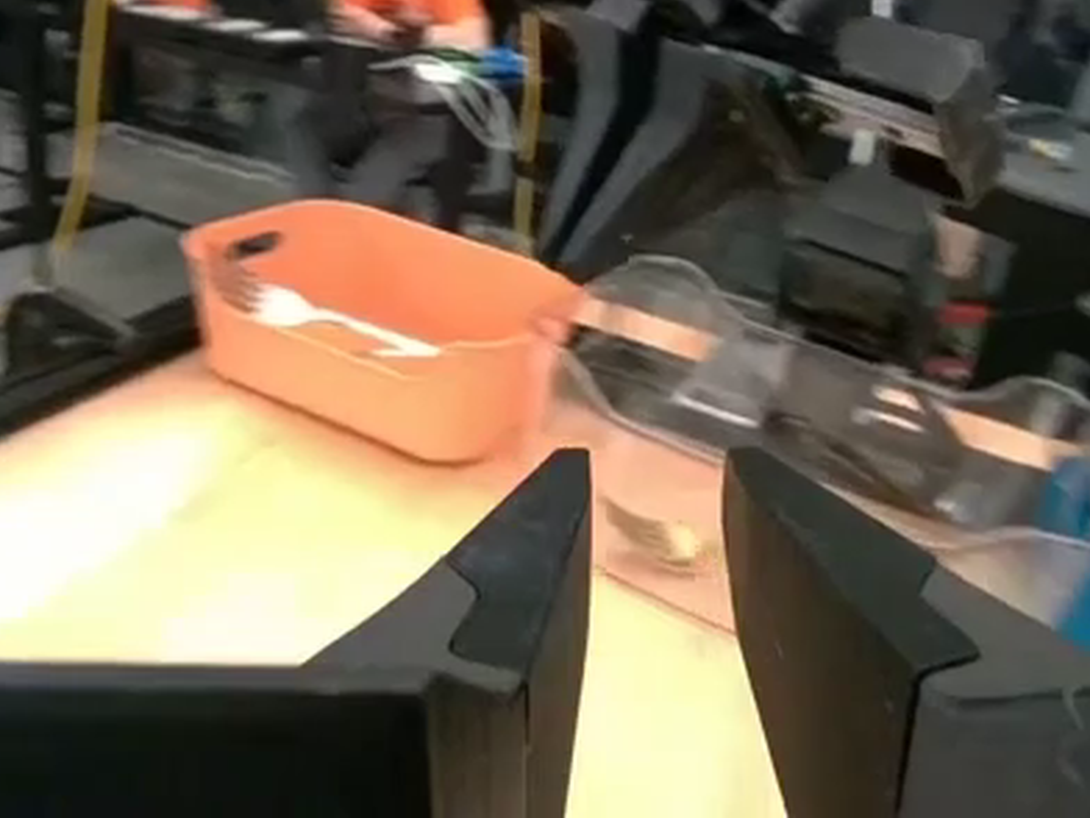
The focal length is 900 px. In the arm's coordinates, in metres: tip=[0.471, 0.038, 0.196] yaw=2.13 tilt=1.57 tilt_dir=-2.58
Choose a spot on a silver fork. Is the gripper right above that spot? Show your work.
Silver fork: at (318, 318)
Where the gripper would land: below the image
Offset right in the image ≈ -0.129 m
Offset up in the image ≈ 0.389 m
Image right, in the arm's axes = (cos(yaw), sin(yaw)) = (cos(2.13), sin(2.13)) = (-0.531, 0.848)
Image up, in the arm's axes = (-sin(yaw), cos(yaw)) = (-0.848, -0.531)
Move = offset right * image right + offset up * image up = -0.129 * (-0.531, 0.848) + 0.389 * (-0.848, -0.531) = (-0.261, -0.316) m
New position = tip + move = (0.471, 0.038) + (-0.261, -0.316) = (0.210, -0.278) m
Distance to move = sqrt((-0.261)^2 + (-0.316)^2) = 0.410 m
Lined up (within 0.02 m)? 0.410 >= 0.02, so no
